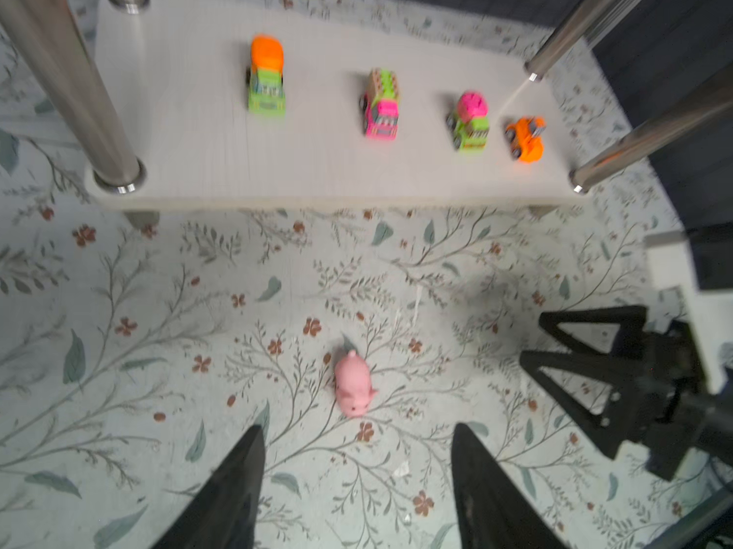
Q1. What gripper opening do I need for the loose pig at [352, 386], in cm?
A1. About 3.0 centimetres across.

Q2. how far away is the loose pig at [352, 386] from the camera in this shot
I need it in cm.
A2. Looks like 27.1 centimetres.

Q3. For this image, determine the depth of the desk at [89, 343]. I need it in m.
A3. Approximately 0.245 metres.

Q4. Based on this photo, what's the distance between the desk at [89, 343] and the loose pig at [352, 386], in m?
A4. They're about 0.200 metres apart.

